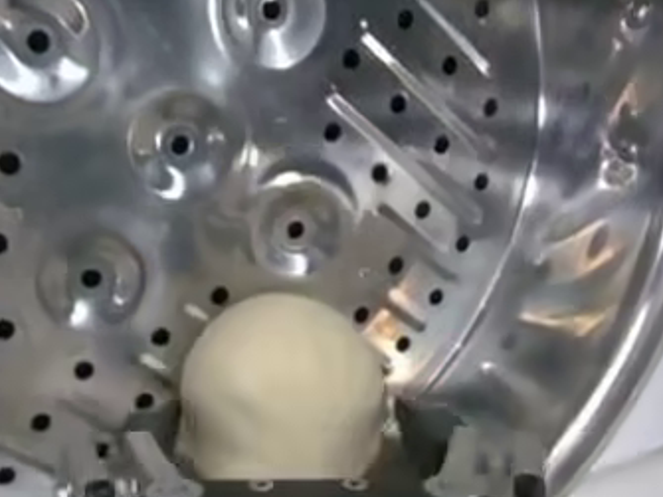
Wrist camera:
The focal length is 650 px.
depth of pixel x=234, y=313
Roughly is fine.

23 cm

depth of pixel x=101, y=365
Roughly is fine.

21 cm

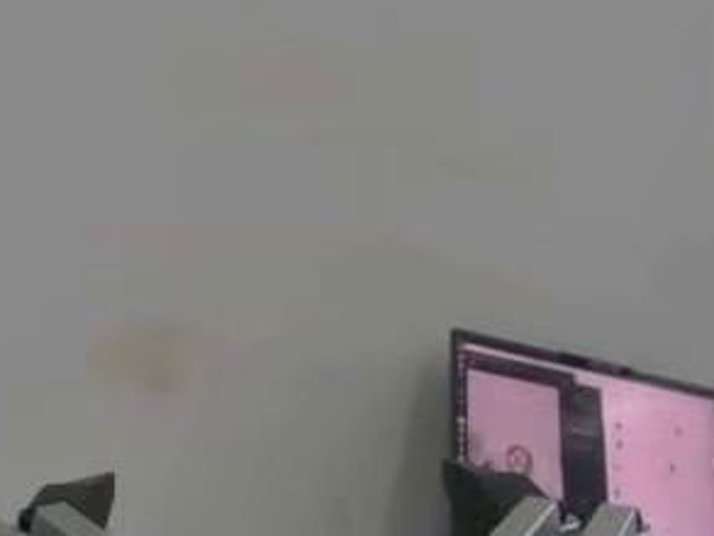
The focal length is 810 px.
depth of the lit laptop @ x=595, y=473
Roughly is fine.

82 cm

depth of pixel x=700, y=529
Roughly is fine.

86 cm

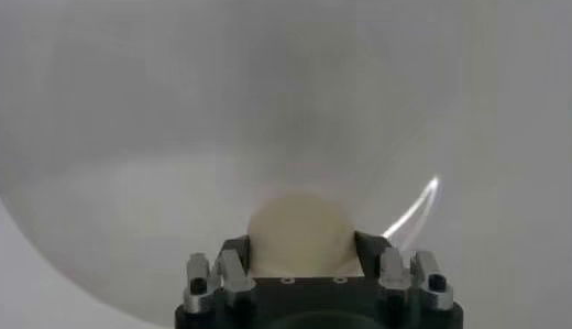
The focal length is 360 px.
depth of the plate @ x=209, y=117
Roughly is fine.

25 cm

depth of pixel x=542, y=117
Roughly is fine.

31 cm

